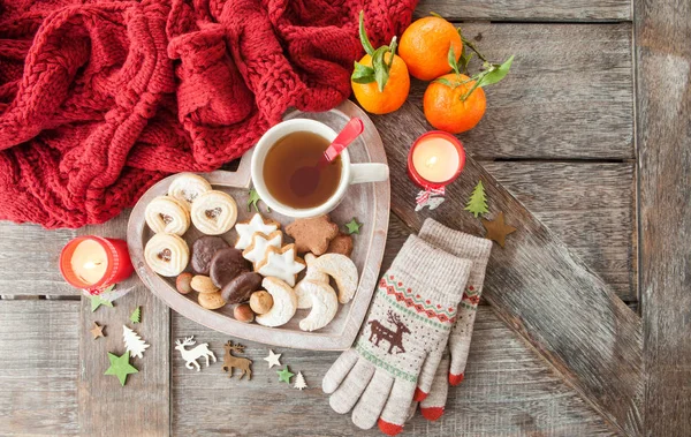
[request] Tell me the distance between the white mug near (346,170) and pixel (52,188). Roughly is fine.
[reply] roughly 297 millimeters
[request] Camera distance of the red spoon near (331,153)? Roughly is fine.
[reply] roughly 555 millimeters
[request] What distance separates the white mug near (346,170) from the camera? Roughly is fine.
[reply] roughly 545 millimeters
